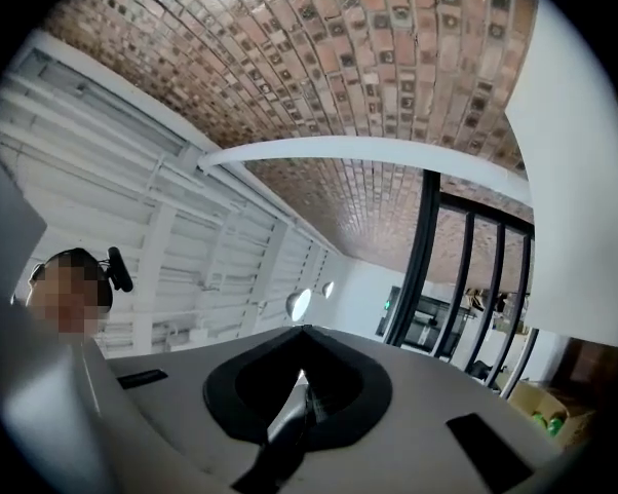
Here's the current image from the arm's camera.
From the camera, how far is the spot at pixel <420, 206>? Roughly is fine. approximately 0.7 metres
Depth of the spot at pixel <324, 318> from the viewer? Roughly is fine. approximately 5.8 metres
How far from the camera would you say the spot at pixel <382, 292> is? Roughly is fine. approximately 5.3 metres
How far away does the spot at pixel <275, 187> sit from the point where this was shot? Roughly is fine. approximately 1.9 metres
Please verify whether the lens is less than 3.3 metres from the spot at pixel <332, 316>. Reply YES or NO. NO
